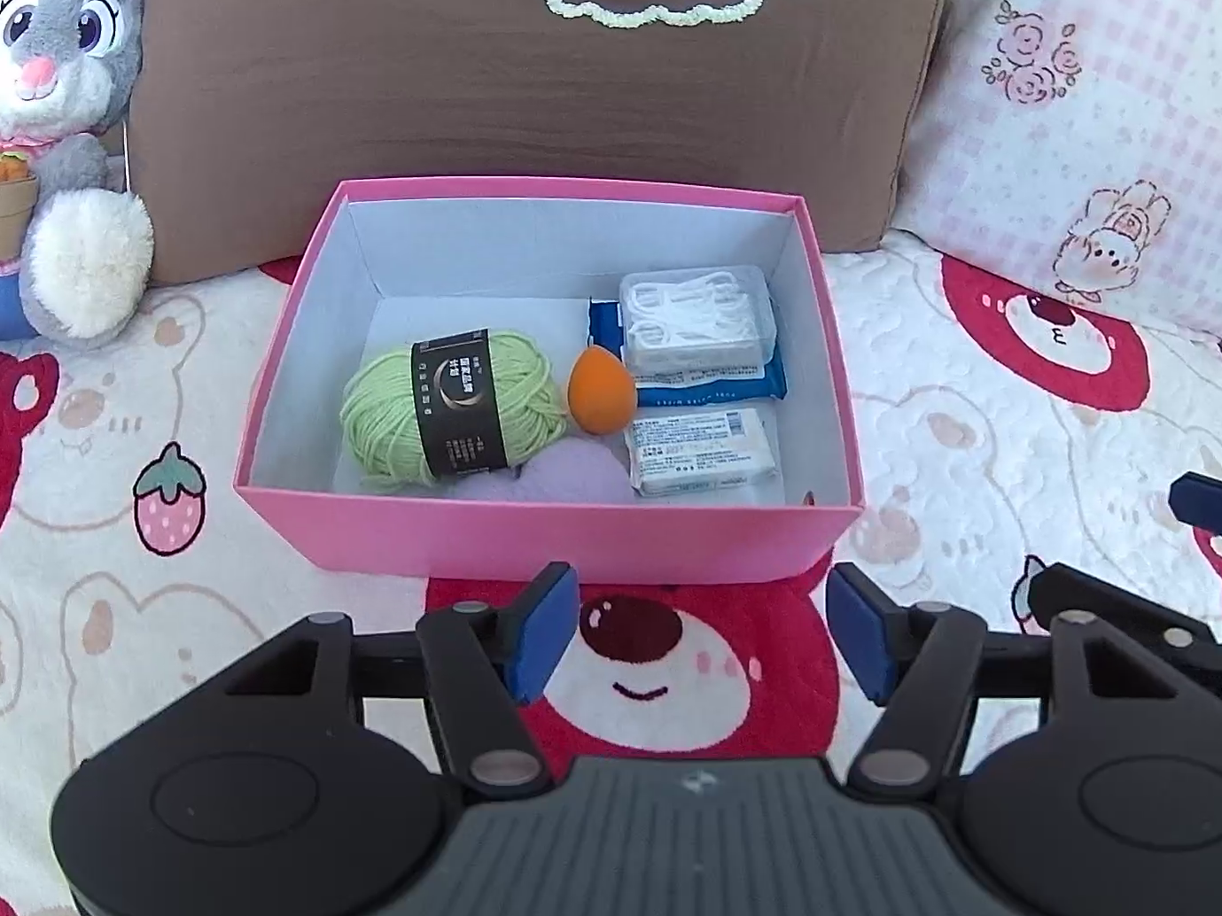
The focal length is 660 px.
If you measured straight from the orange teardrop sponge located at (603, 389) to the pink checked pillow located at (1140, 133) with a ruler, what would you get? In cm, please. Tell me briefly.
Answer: Looks like 46cm.
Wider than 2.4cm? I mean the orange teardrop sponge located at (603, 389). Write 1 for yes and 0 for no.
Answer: 1
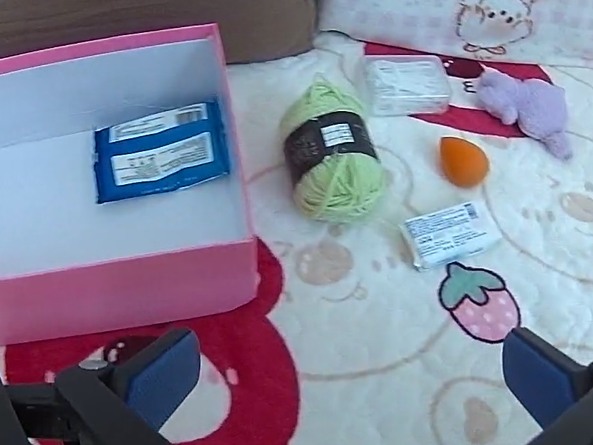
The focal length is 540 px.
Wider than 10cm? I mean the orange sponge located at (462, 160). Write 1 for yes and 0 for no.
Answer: 0
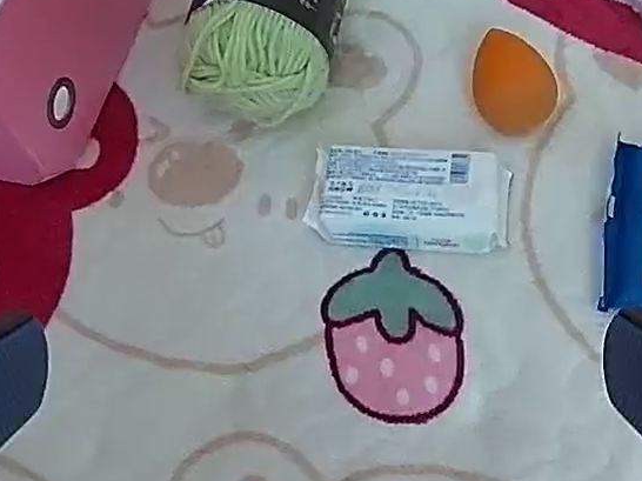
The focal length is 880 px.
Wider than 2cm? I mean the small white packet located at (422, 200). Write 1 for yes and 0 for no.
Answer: 1
